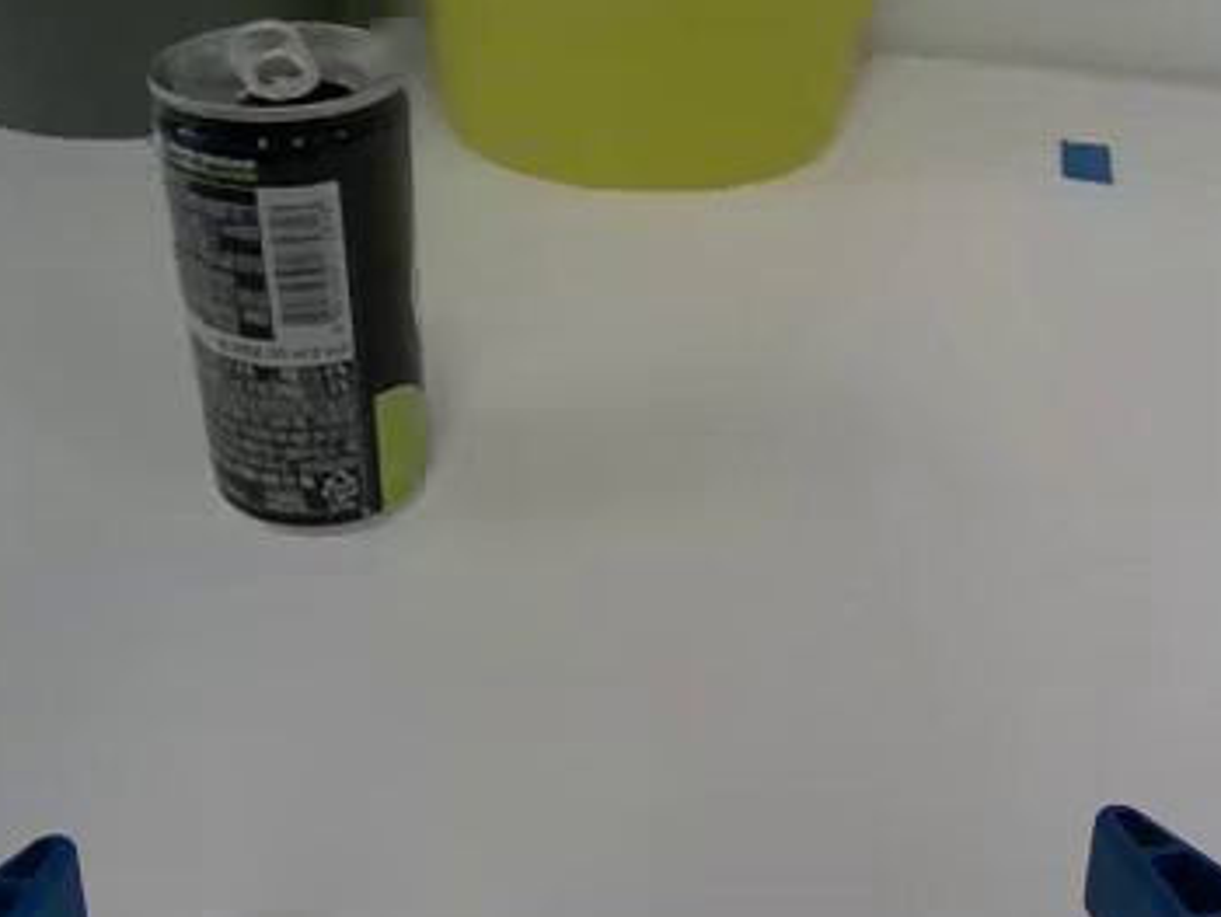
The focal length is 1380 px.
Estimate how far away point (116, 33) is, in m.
0.487
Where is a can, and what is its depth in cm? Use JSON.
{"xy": [287, 273], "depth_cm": 27.7}
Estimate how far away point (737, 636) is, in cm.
29.4
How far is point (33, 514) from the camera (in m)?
0.323
